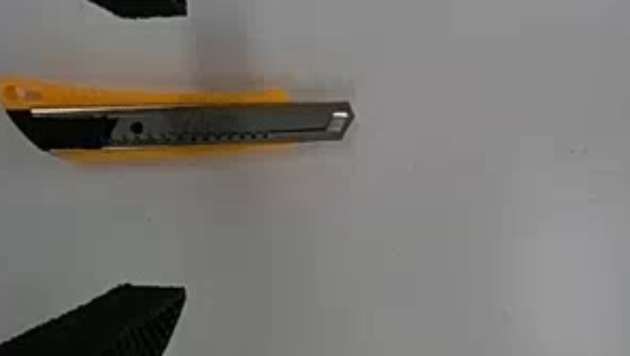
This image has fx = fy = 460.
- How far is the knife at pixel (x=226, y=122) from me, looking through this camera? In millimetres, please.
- 218 millimetres.
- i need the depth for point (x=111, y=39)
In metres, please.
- I'd estimate 0.219 metres.
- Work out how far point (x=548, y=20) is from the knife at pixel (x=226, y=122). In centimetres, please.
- Straight line: 18.3 centimetres.
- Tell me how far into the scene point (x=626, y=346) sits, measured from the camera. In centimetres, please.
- Point (x=626, y=346) sits about 29.9 centimetres away.
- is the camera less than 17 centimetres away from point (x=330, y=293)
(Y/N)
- N
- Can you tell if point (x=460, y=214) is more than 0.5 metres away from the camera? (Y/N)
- N
